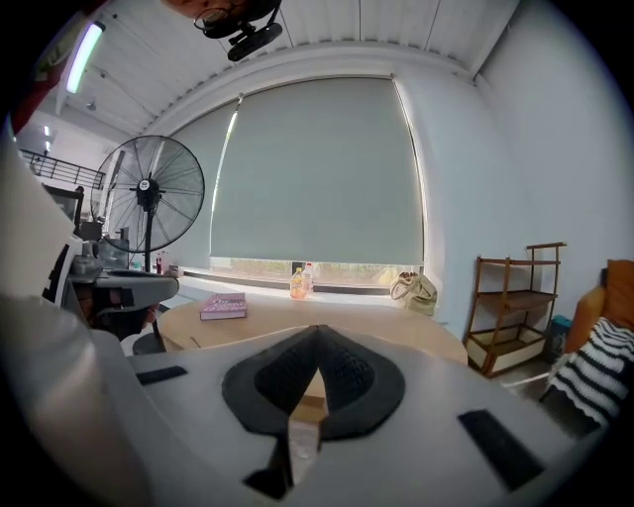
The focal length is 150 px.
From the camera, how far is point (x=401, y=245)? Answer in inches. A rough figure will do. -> Roughly 37 in from the viewpoint.
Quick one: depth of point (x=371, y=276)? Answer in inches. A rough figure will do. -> Point (x=371, y=276) sits about 46 in away.
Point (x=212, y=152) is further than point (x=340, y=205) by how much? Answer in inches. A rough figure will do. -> Depth difference is 8 in.
